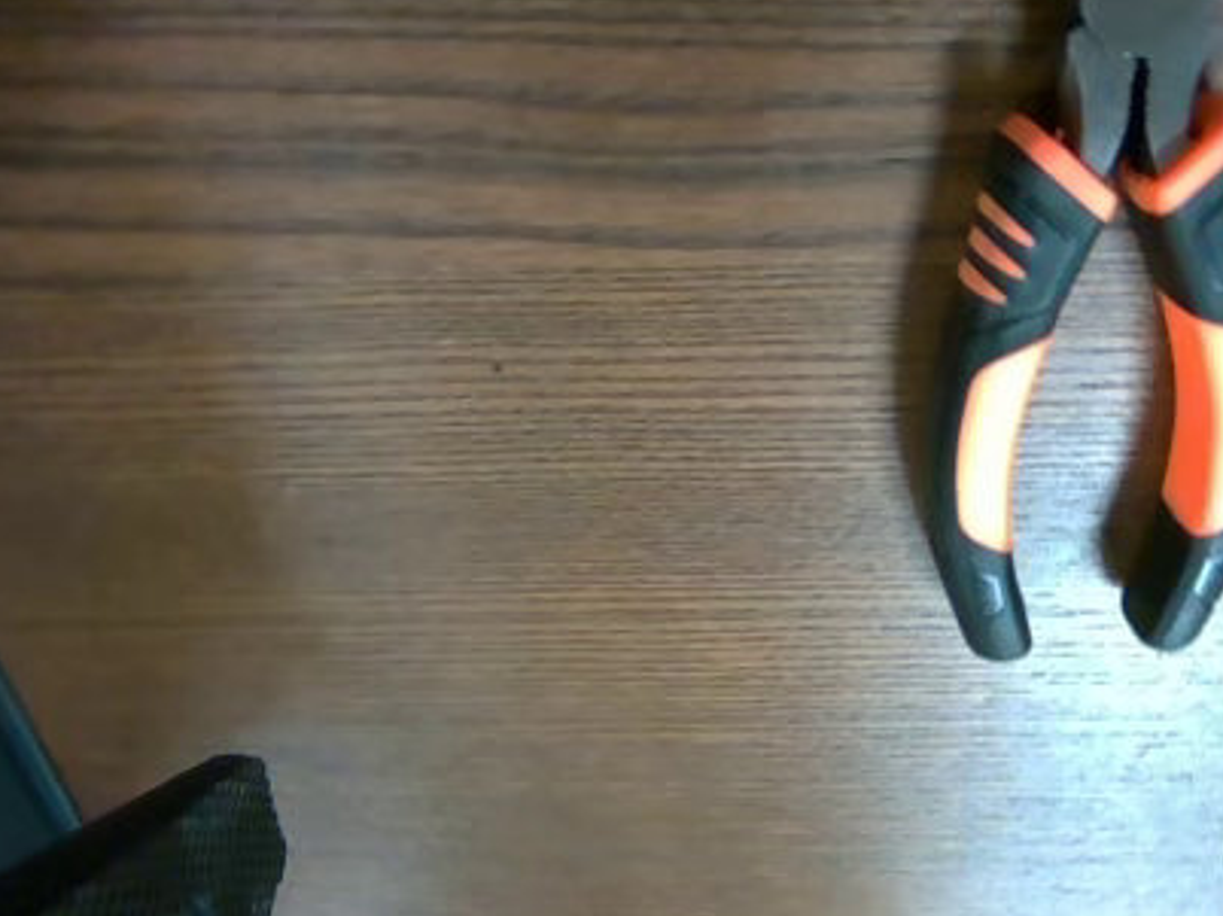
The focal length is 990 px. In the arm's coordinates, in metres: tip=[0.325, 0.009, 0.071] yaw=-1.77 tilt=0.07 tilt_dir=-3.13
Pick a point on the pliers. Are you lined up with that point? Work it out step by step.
Pliers: at (1145, 144)
Spot straight below the gripper: (749, 425)
Offset right in the picture ≈ 0.052 m
Offset up in the picture ≈ 0.049 m
Picture right, in the arm's axes = (cos(yaw), sin(yaw)) = (cos(-1.77), sin(-1.77)) = (-0.198, -0.980)
Picture up, in the arm's axes = (-sin(yaw), cos(yaw)) = (0.980, -0.198)
Move = offset right × picture right + offset up × picture up = 0.052 × (-0.198, -0.980) + 0.049 × (0.980, -0.198) = (0.038, -0.061) m
Target = tip + move = (0.325, 0.009) + (0.038, -0.061) = (0.363, -0.052) m
Length of the move = √(0.038² + (-0.061)²) = 0.072 m
Lined up (within 0.02 m)? 0.072 ≥ 0.02, so no
